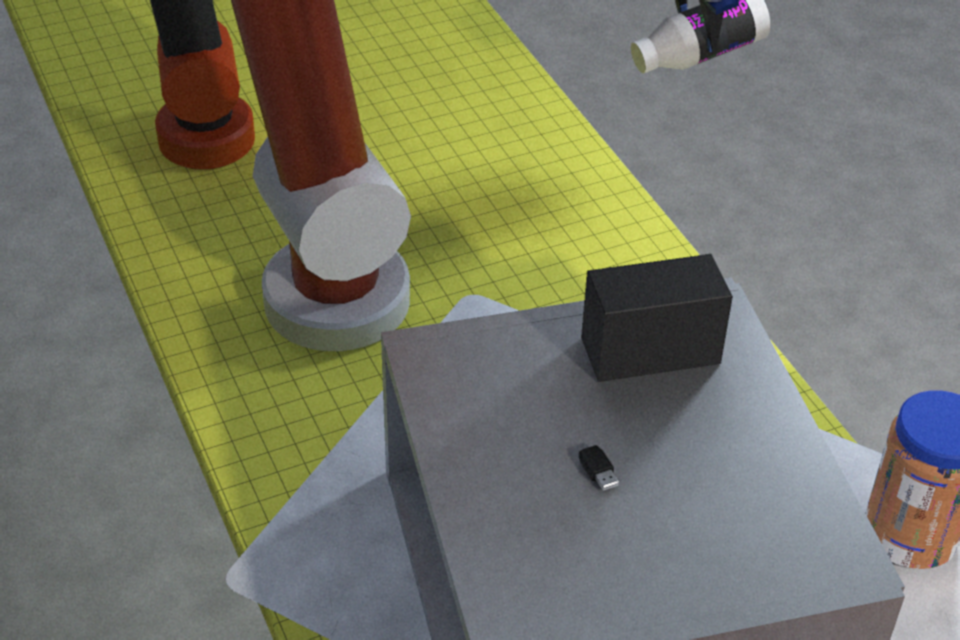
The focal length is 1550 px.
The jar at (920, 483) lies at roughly 1.16 m from the camera.
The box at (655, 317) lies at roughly 1.12 m from the camera.
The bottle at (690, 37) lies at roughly 1.41 m from the camera.
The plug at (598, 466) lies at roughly 1.08 m from the camera.
